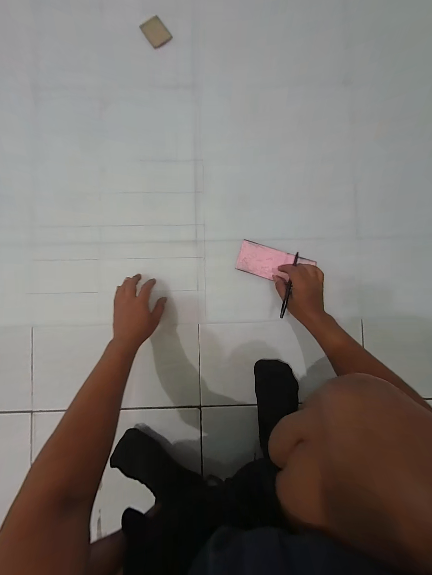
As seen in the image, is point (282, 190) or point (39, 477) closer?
point (39, 477)

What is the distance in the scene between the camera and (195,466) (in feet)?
1.646

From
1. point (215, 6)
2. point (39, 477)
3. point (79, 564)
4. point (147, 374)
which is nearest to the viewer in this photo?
point (79, 564)

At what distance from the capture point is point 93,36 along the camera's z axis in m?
0.530

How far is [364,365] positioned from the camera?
38.0 centimetres

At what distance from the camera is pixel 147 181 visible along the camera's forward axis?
53.4cm

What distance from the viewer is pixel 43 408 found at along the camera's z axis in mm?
520

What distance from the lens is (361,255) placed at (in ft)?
1.688

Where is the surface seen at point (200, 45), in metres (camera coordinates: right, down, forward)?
(-0.040, -0.627, 0.550)

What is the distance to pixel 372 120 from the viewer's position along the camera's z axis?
48.2 cm

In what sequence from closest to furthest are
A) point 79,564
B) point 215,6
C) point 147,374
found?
point 79,564, point 147,374, point 215,6

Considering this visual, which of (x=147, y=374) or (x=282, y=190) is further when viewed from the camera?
(x=282, y=190)

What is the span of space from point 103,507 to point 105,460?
1.247 feet

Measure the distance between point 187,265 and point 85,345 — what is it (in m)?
0.378

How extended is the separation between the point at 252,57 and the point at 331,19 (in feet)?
0.662

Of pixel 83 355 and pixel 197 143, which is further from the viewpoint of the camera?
pixel 83 355

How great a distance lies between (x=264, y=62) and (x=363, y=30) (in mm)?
247

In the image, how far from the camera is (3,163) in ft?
1.723

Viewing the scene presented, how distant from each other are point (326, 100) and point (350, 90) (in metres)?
0.059

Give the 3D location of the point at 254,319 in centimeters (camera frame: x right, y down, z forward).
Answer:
(9.8, 8.1, 53.7)

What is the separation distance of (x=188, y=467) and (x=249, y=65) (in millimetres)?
1093

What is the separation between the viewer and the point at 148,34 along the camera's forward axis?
546 mm

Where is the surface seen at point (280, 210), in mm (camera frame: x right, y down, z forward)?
(215, -259, 712)
